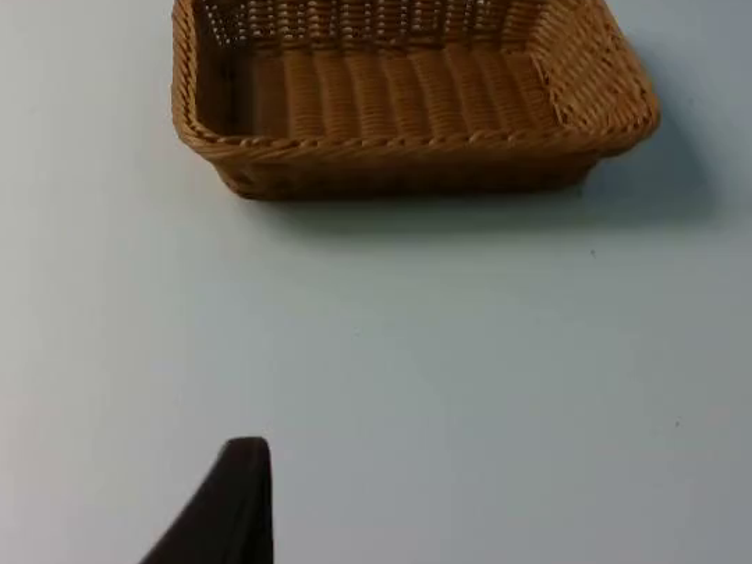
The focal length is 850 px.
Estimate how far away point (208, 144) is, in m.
0.492
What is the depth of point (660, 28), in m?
0.708
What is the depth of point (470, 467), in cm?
44.0
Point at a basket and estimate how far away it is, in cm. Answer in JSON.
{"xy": [411, 77], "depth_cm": 64.4}
